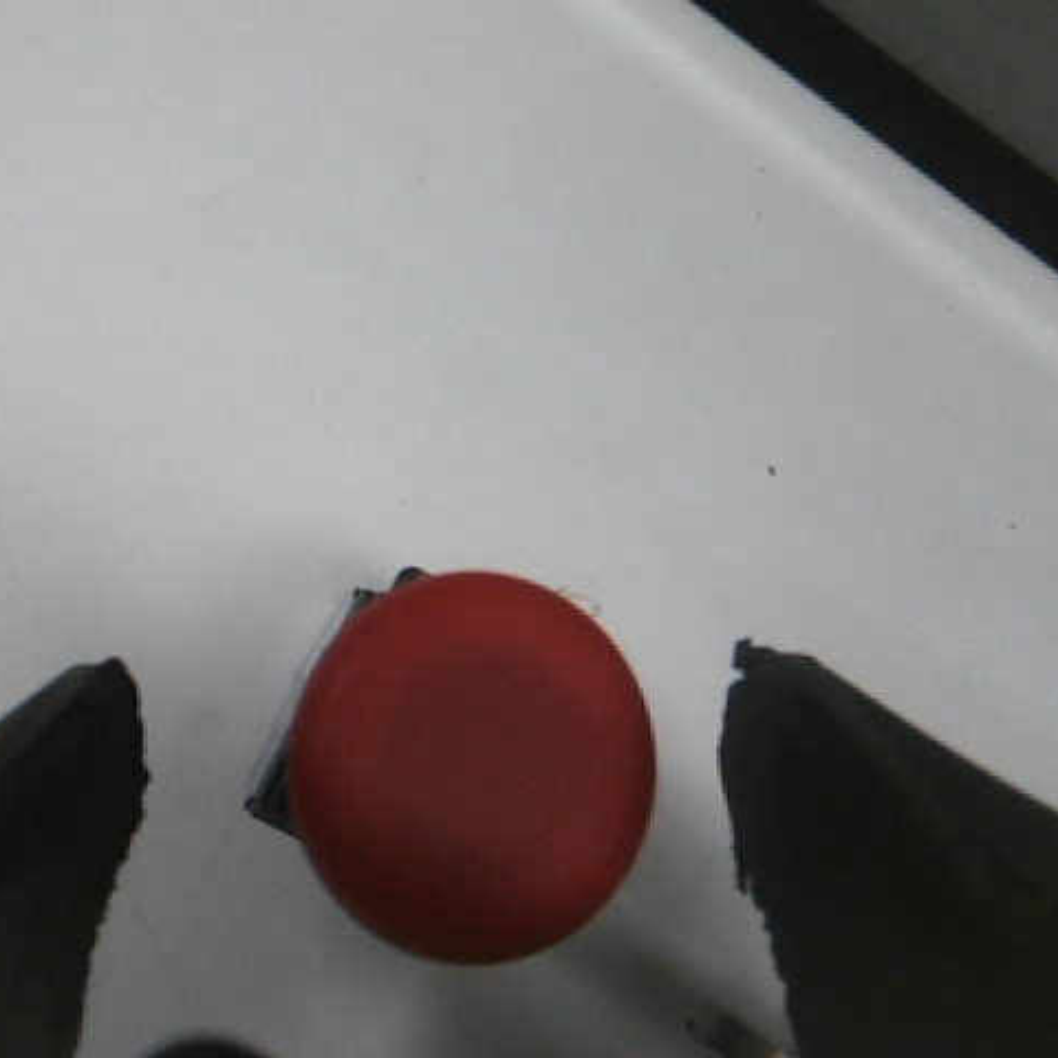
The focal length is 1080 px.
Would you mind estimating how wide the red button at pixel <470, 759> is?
38 millimeters.
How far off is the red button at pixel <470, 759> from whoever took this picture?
110 millimeters.
